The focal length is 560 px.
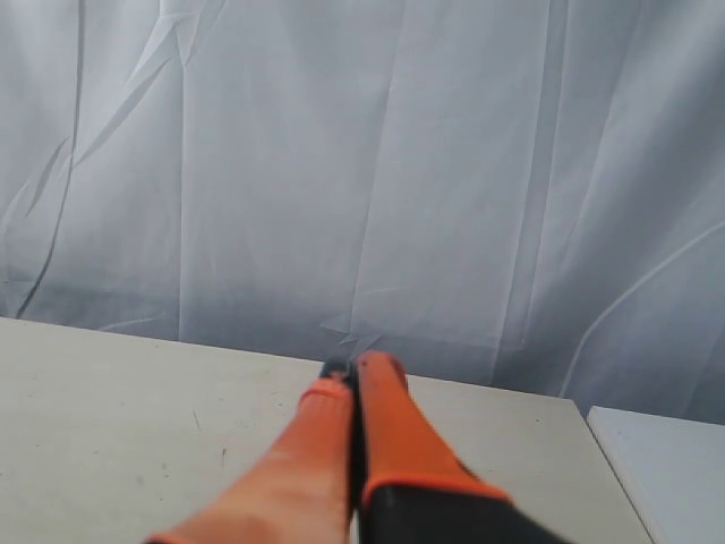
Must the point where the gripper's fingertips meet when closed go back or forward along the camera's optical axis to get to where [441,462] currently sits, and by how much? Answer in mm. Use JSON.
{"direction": "back", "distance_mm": 43}

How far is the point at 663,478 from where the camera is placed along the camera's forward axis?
0.64m

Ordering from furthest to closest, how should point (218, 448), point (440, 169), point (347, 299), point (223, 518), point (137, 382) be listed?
point (347, 299), point (440, 169), point (137, 382), point (218, 448), point (223, 518)

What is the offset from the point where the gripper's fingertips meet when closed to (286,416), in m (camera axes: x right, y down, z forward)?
(-0.085, 0.158, 0.521)

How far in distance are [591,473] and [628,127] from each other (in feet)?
1.34

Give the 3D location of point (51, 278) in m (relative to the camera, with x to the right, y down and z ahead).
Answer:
(-0.433, 0.039, 0.788)

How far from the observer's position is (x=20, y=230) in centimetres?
75.8

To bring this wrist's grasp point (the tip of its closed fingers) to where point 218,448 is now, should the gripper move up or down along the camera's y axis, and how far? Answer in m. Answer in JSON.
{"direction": "down", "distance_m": 0.173}

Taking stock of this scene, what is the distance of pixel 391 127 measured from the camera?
2.239 ft

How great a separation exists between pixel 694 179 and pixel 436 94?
34.4 centimetres

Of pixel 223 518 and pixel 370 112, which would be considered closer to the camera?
pixel 223 518

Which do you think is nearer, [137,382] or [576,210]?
[137,382]

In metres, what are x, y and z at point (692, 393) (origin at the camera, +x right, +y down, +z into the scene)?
(0.496, 0.215, 0.844)

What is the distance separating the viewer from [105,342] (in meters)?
0.71

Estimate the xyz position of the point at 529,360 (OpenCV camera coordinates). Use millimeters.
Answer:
(248, 163, 827)

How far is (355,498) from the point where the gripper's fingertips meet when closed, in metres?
0.03

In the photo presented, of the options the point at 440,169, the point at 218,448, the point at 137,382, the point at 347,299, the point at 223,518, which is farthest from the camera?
the point at 347,299

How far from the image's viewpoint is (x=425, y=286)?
0.78 meters

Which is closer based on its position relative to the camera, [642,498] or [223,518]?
[223,518]

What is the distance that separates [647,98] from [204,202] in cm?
55.8

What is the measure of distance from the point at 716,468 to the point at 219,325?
66.3 centimetres

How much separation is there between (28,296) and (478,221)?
638 mm

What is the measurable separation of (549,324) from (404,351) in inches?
8.29

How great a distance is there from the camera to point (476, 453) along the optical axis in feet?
2.10

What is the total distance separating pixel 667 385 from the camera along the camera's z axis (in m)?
0.84

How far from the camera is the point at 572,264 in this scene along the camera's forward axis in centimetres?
75.9

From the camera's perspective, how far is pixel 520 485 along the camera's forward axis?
0.61 metres
